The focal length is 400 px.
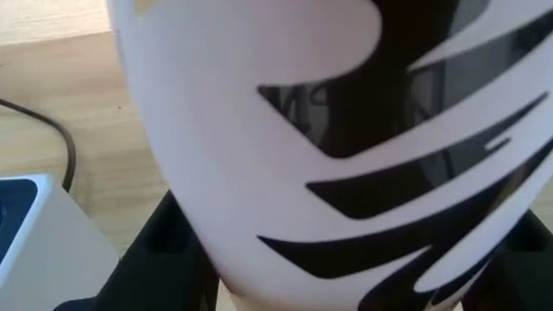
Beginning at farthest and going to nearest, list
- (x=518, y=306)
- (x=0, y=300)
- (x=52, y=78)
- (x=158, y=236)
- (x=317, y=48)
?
(x=52, y=78), (x=0, y=300), (x=158, y=236), (x=518, y=306), (x=317, y=48)

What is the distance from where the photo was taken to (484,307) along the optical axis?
80 mm

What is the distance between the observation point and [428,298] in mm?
74

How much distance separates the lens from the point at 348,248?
6.3 centimetres

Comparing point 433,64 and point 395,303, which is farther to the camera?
point 395,303

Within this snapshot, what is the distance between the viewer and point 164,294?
75mm

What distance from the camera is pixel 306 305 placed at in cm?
7.5

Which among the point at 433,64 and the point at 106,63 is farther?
the point at 106,63

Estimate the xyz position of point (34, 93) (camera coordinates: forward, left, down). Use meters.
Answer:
(0.396, 0.233, -0.060)

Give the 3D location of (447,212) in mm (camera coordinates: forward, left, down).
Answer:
(59, -26, 9)

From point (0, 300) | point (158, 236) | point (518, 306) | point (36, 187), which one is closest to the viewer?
point (518, 306)

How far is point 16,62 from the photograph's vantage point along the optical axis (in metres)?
0.458

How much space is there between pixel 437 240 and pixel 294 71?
37mm

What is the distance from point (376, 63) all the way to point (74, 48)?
0.494 meters

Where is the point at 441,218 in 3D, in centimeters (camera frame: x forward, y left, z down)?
(6.0, -2.6, 1.0)

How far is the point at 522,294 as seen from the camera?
0.224 feet

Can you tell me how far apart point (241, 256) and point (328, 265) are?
16mm

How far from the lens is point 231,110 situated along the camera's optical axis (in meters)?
0.053

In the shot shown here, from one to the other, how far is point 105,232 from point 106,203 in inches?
1.02

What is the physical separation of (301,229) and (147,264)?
3.6cm

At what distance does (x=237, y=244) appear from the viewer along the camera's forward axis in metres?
0.071

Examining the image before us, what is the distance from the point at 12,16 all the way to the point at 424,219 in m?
0.552

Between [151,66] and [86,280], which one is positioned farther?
[86,280]
